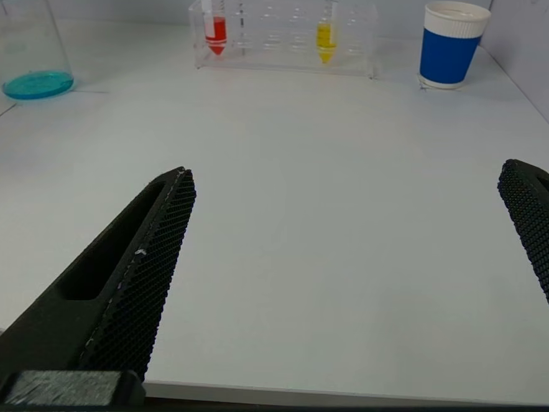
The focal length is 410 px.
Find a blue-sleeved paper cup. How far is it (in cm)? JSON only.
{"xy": [454, 20], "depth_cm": 45.6}
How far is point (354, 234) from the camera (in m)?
0.30
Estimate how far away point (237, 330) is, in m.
0.23
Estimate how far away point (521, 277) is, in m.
0.27
